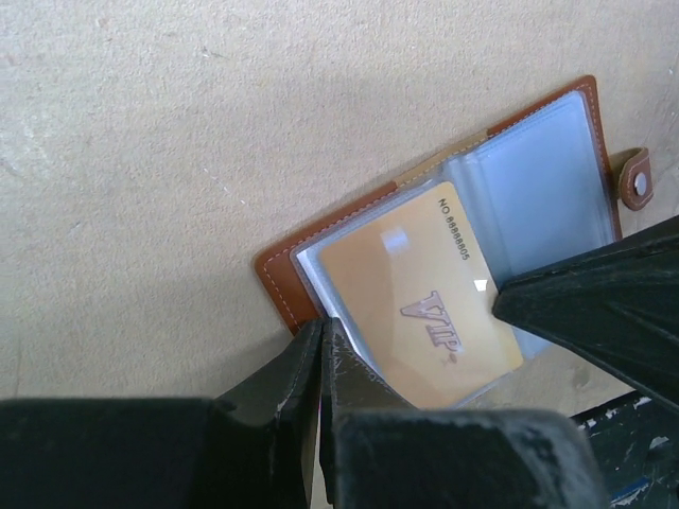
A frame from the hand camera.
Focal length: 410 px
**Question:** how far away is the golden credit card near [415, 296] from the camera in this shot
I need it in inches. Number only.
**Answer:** 6.1

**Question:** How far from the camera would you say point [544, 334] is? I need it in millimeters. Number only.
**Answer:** 151

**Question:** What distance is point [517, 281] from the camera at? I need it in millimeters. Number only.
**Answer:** 161

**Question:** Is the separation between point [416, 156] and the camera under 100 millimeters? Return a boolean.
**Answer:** False

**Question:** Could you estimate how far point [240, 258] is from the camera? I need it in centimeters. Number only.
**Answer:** 13.8

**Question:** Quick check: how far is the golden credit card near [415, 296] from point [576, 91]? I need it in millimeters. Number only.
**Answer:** 112

